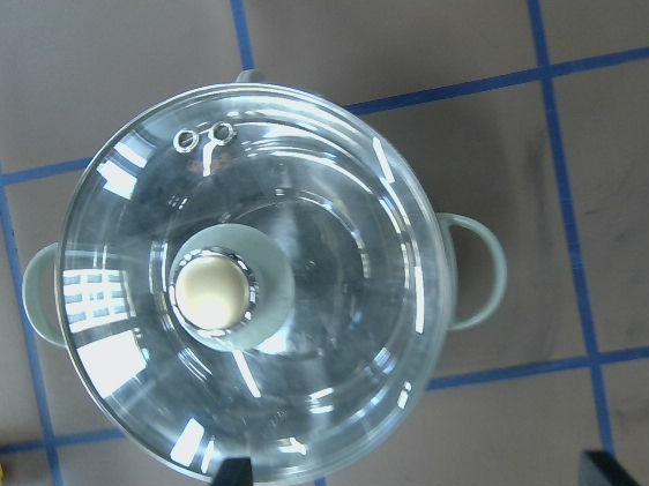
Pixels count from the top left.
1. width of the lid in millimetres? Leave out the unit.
244
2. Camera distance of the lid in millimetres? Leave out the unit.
272
